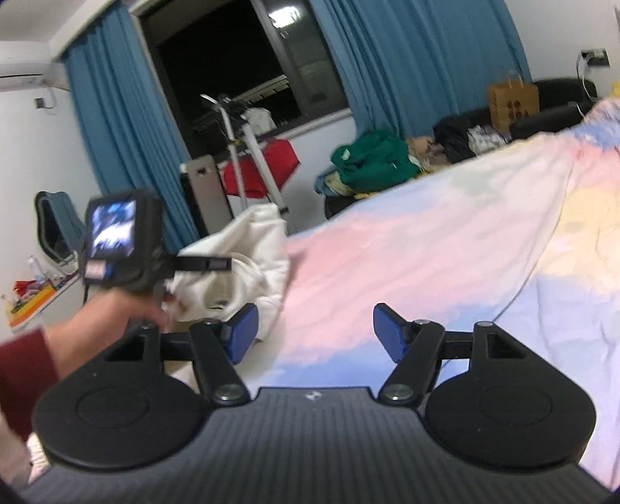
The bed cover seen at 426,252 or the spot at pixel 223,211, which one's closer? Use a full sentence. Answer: From the camera's viewpoint, the closer of the spot at pixel 223,211 and the bed cover seen at 426,252 is the bed cover seen at 426,252.
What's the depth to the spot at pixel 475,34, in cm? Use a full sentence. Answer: The spot at pixel 475,34 lies at roughly 129.5 cm from the camera.
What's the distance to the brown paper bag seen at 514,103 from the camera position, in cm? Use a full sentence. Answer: The z-distance from the camera to the brown paper bag seen at 514,103 is 124.1 cm.
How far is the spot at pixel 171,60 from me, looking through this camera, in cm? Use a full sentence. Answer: Seen from the camera, the spot at pixel 171,60 lies at a depth of 173.5 cm.
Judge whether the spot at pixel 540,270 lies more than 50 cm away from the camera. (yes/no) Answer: No
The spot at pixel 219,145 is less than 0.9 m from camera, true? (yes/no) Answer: No
